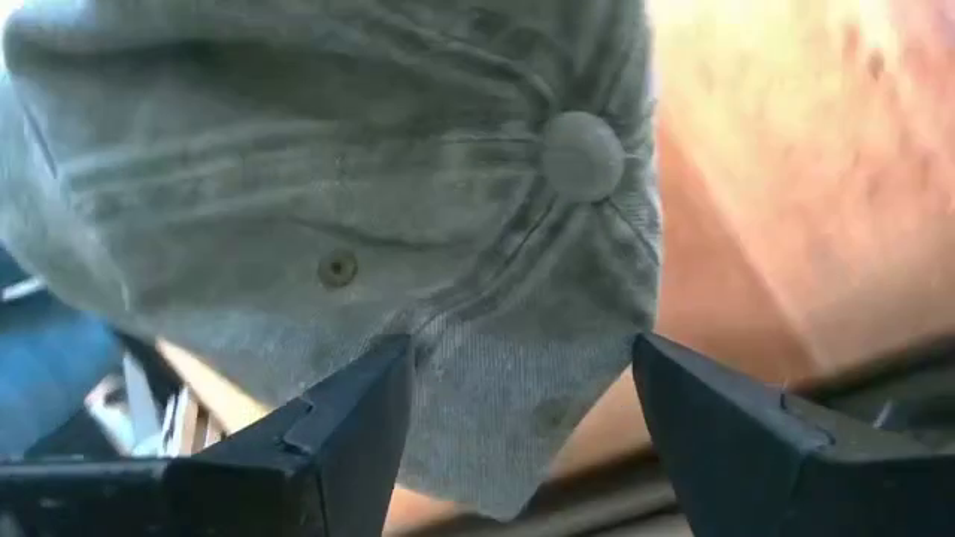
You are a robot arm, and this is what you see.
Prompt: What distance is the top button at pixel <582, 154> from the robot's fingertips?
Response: Approximately 4.5 cm.

